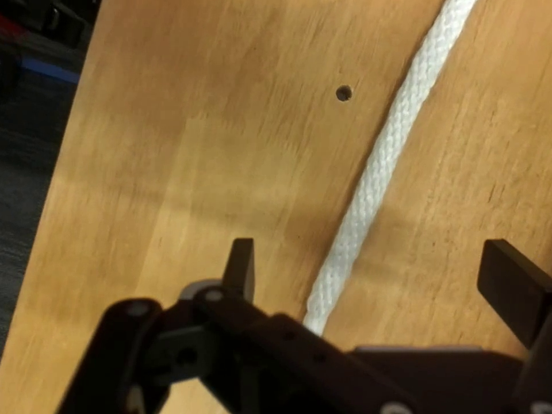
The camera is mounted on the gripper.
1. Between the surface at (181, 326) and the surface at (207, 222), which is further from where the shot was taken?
the surface at (207, 222)
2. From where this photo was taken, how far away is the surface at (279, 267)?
264 mm
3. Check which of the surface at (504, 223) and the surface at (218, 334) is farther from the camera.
the surface at (504, 223)
